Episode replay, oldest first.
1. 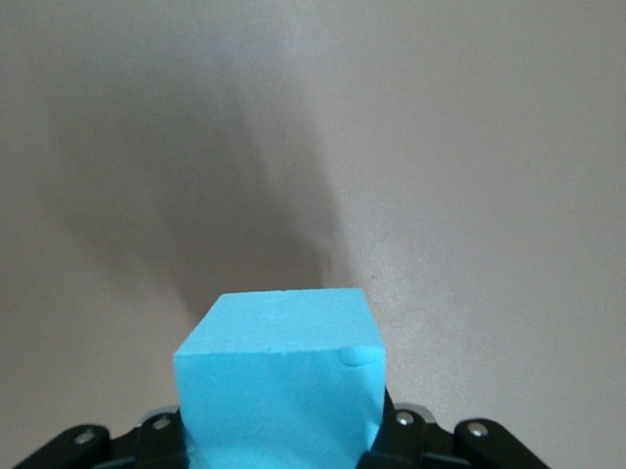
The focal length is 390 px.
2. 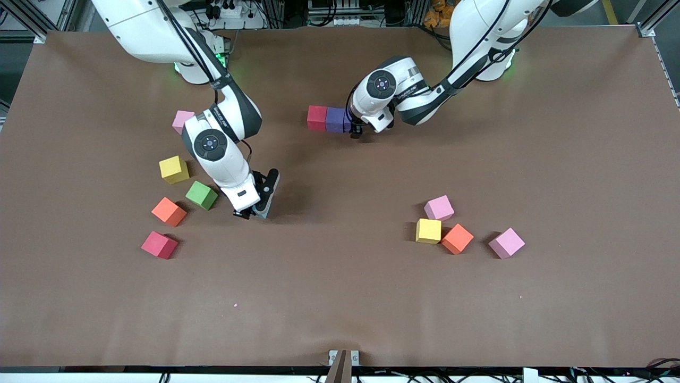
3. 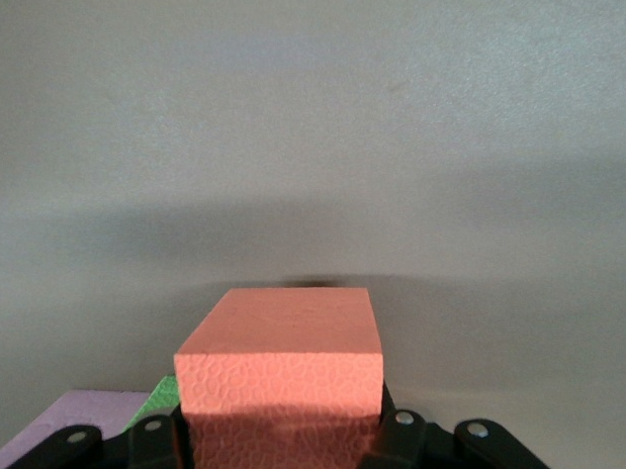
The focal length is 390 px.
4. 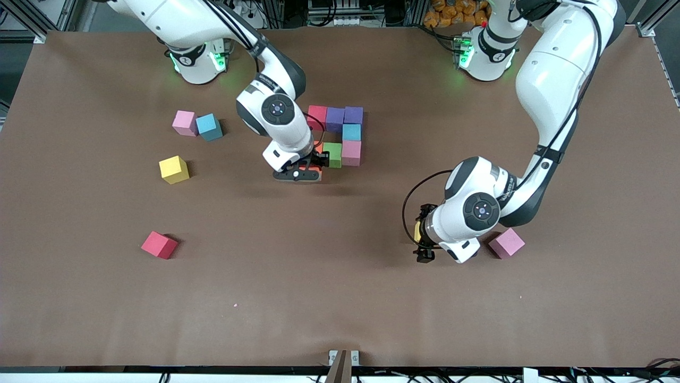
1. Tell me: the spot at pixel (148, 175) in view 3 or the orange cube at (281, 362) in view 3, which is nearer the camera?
Closer: the orange cube at (281, 362) in view 3
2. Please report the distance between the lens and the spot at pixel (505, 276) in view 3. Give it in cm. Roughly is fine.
It's about 19cm away.
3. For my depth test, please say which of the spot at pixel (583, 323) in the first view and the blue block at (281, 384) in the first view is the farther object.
I think the spot at pixel (583, 323) in the first view.
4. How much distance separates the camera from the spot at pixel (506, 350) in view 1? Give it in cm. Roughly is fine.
Somewhere near 22cm.
